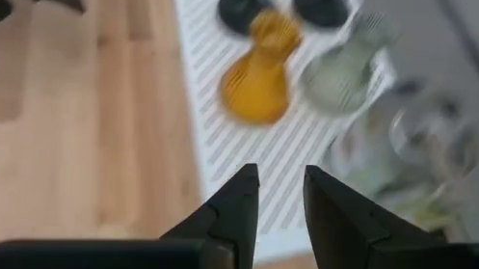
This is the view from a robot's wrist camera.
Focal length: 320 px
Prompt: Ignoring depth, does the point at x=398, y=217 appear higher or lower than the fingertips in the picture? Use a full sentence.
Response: The point at x=398, y=217 is lower in the picture.

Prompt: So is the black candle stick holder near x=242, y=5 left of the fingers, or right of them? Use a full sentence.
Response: To grasp the black candle stick holder near x=242, y=5, the jaws have to slide left.

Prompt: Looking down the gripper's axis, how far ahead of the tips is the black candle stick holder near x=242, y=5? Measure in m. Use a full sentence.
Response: For the fingertips to be even with the black candle stick holder near x=242, y=5, the arm must advance 0.263 m.

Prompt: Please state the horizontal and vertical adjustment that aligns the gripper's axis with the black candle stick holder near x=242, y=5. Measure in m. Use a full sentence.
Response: The sideways and vertical offset from the gripper's axis to the black candle stick holder near x=242, y=5 is 0.023 m to the left and 0.059 m up.

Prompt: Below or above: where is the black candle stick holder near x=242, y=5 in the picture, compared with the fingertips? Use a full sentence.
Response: The black candle stick holder near x=242, y=5 appears above the fingertips in the picture.

